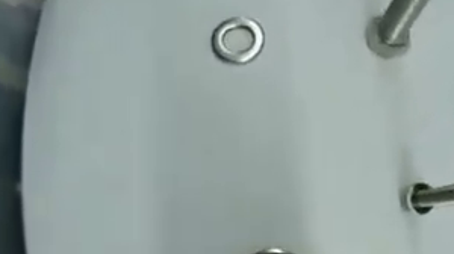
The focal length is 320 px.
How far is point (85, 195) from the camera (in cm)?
19.1
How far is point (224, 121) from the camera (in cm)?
19.7
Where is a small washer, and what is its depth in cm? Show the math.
Position in the image: (238, 23)
Edge pixels: (212, 40), (264, 40)
Apparent size = 264 - 212 = 52 px
Real size ≈ 3.5 cm
Depth = focal length * real size / apparent size = 320 * 3.5 / 52 = 21.5 cm
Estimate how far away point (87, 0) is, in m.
0.22
